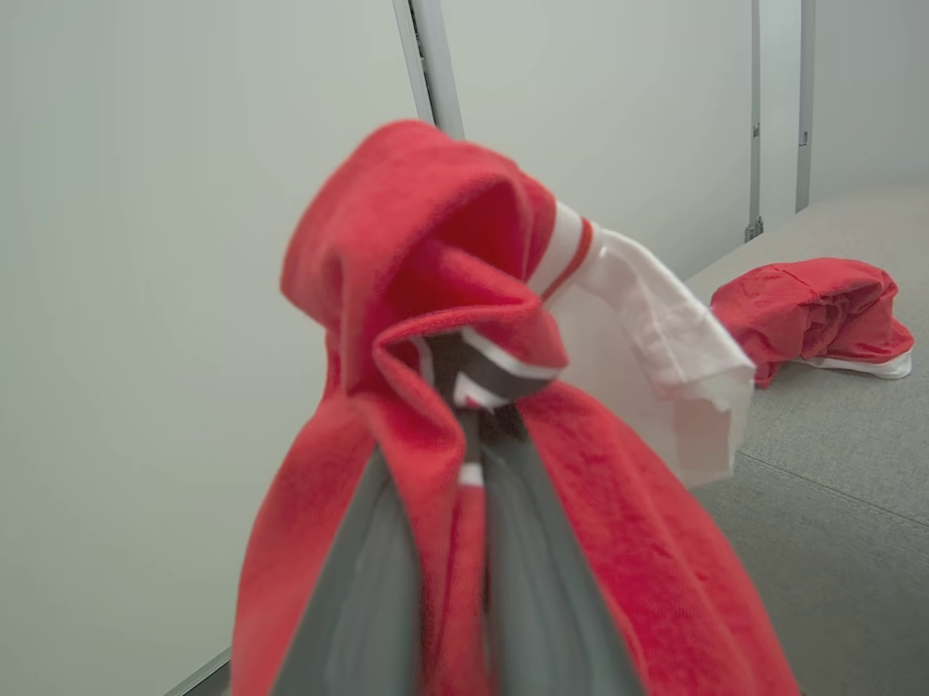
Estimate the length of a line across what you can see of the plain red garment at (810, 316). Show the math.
Real size ≈ 9.2 cm
Edge pixels: (800, 262), (818, 358)
Size in pixels = √((818 - 800)² + (358 - 262)²) = 98 px
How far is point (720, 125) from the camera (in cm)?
123.7
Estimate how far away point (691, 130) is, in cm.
115.5
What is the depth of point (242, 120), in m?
0.54
